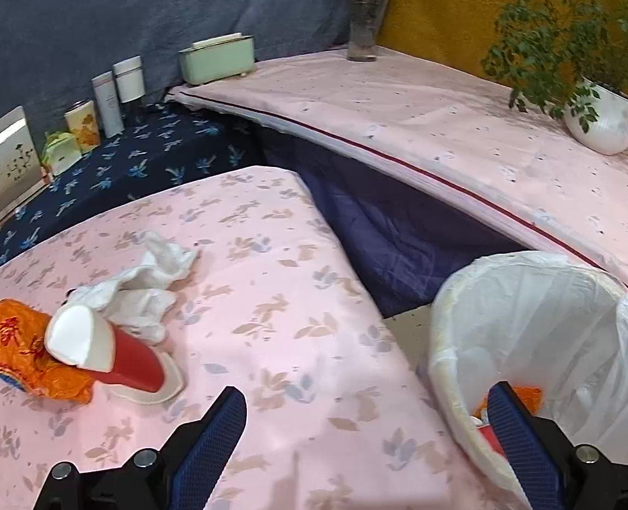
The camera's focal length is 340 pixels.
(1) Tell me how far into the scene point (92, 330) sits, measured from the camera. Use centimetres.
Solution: It's roughly 16.7 centimetres from the lens.
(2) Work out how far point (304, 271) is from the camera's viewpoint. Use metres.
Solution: Point (304, 271) sits about 0.301 metres away.
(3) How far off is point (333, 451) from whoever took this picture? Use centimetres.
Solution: Roughly 18.6 centimetres from the viewpoint.
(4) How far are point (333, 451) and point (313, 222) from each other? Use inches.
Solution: Around 9.3 inches, point to point.
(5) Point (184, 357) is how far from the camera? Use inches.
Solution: The camera is 9.7 inches from point (184, 357).
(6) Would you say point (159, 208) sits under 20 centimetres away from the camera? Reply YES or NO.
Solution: NO.
